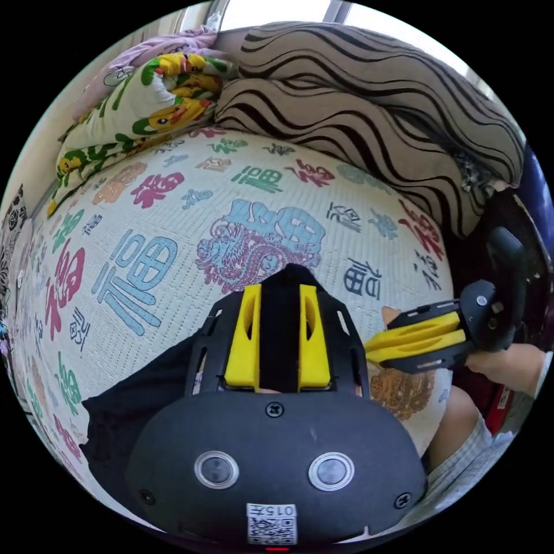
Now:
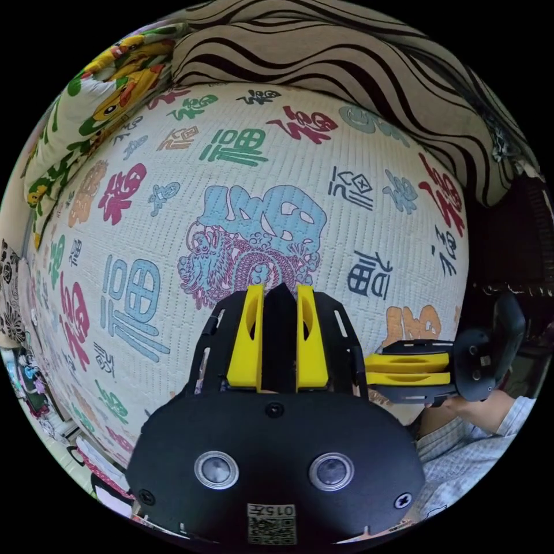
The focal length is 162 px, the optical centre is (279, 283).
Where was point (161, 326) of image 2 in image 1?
[160, 296]
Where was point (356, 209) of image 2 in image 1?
[348, 230]
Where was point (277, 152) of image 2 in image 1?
[290, 187]
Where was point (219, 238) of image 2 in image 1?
[239, 231]
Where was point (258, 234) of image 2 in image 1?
[272, 234]
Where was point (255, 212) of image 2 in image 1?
[271, 220]
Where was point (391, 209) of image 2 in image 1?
[376, 234]
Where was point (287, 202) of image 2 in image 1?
[295, 218]
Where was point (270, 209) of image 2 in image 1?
[283, 220]
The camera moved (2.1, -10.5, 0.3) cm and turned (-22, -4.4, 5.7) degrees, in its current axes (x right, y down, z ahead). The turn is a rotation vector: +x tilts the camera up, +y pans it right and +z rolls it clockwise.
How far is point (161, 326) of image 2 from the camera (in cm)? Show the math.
In image 1: (160, 296)
Lens distortion: too large to triangulate
Depth by eye ≈ 19.5 cm
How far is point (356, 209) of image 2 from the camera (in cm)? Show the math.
In image 1: (348, 230)
Lens distortion: too large to triangulate
Depth by eye ≈ 21.7 cm
